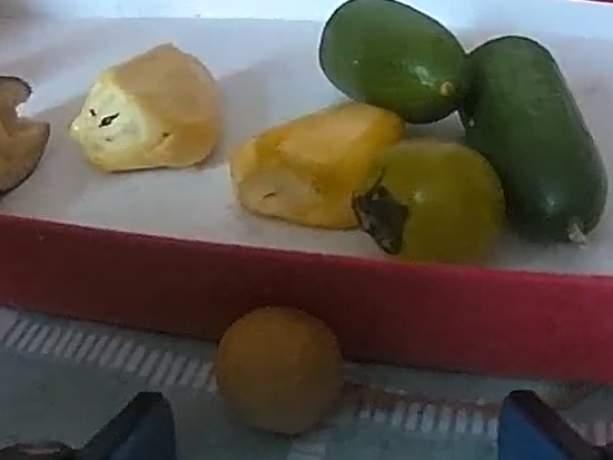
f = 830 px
Query: To keep the small tan fruit at [276, 368] from colliding with the whole cucumber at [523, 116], which sideways direction in the image should it not be moved, left or right?
Result: right
Query: After a horizontal flip of the image, would the small tan fruit at [276, 368] sit on the right side of the whole cucumber?
Result: yes
